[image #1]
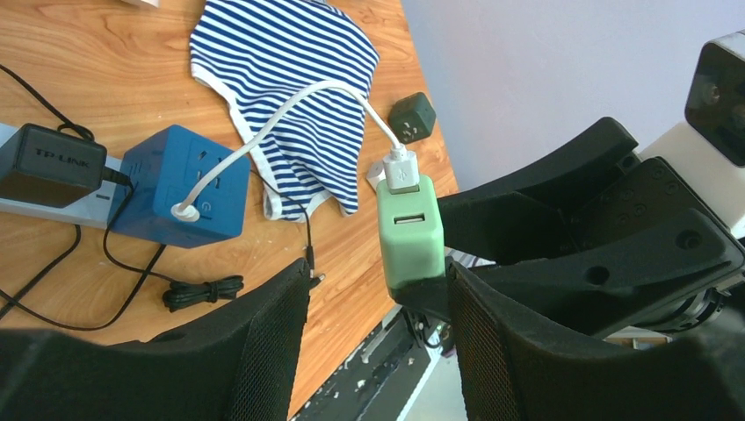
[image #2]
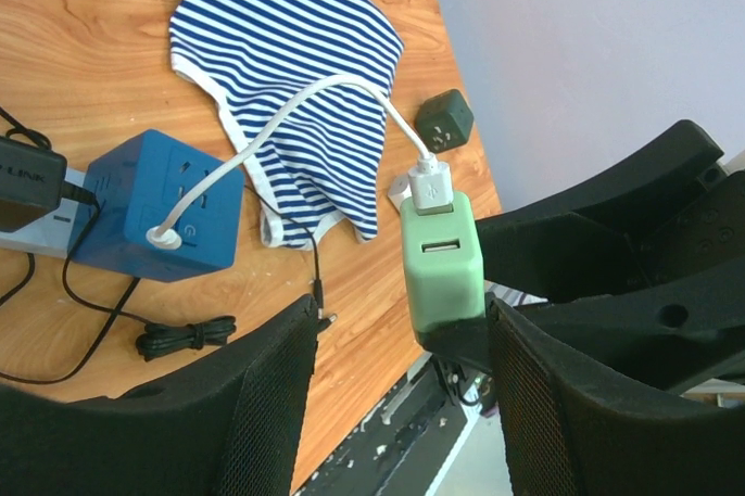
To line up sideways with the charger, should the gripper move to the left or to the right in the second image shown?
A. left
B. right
A

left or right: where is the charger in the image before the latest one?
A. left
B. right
A

